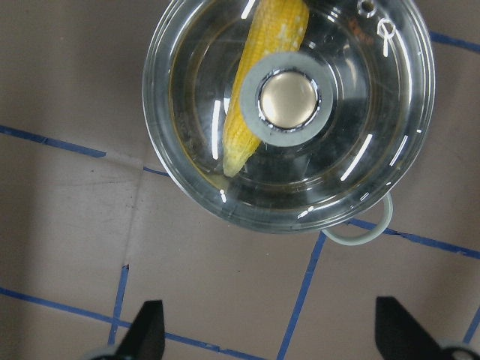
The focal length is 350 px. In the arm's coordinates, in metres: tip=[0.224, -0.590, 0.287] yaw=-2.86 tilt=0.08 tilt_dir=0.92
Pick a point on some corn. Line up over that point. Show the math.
Corn: pixel (280, 20)
Where the gripper would land: (265, 213)
Error right in the picture ≈ 0.016 m
Error up in the picture ≈ 0.174 m
Picture right, in the arm's axes = (cos(yaw), sin(yaw)) = (cos(-2.86), sin(-2.86)) = (-0.961, -0.278)
Picture up, in the arm's axes = (-sin(yaw), cos(yaw)) = (0.278, -0.961)
Move = error right × picture right + error up × picture up = 0.016 × (-0.961, -0.278) + 0.174 × (0.278, -0.961) = (0.033, -0.172) m
New position = tip + move = (0.224, -0.590) + (0.033, -0.172) = (0.257, -0.762) m
Length of the move = √(0.033² + (-0.172)²) = 0.175 m
Lined up to begin with (within 0.02 m)? 0.175 ≥ 0.02, so no
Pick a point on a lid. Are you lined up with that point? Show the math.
Lid: pixel (322, 84)
Where the gripper would land: (265, 213)
Error right in the picture ≈ 0.042 m
Error up in the picture ≈ 0.110 m
Picture right, in the arm's axes = (cos(yaw), sin(yaw)) = (cos(-2.86), sin(-2.86)) = (-0.961, -0.278)
Picture up, in the arm's axes = (-sin(yaw), cos(yaw)) = (0.278, -0.961)
Move = error right × picture right + error up × picture up = 0.042 × (-0.961, -0.278) + 0.110 × (0.278, -0.961) = (-0.010, -0.117) m
New position = tip + move = (0.224, -0.590) + (-0.010, -0.117) = (0.214, -0.707) m
Length of the move = √((-0.010)² + (-0.117)²) = 0.117 m
Lined up (within 0.02 m)? 0.117 ≥ 0.02, so no
